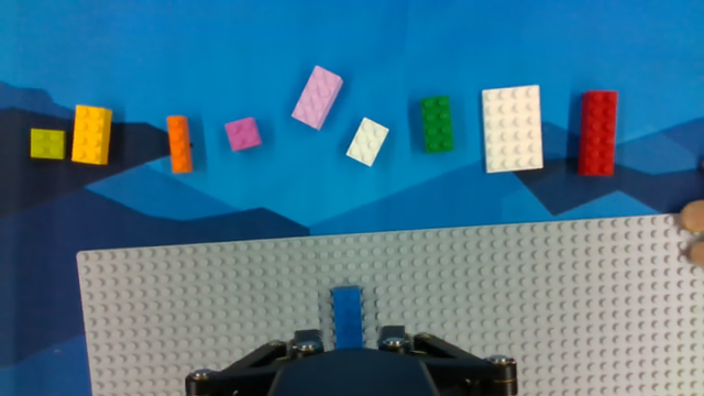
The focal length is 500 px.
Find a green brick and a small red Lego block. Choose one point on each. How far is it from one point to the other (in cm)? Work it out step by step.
Green brick: pixel (433, 105), depth ≈ 28.7 cm
Small red Lego block: pixel (600, 100), depth ≈ 28.5 cm
Gap in the image plane ≈ 9.4 cm
Depth gap = 28.7 - 28.5 = 0.2 cm
Straight-line distance = √(gap in the image plane² + depth gap²) = √(9.4² + 0.2²) = 9.4 cm
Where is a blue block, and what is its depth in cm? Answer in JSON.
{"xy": [345, 295], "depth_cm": 29.2}
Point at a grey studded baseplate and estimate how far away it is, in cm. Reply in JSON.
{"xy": [570, 296], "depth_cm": 30.5}
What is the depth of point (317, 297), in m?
0.302
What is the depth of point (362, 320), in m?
0.304
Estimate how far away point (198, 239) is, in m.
0.301
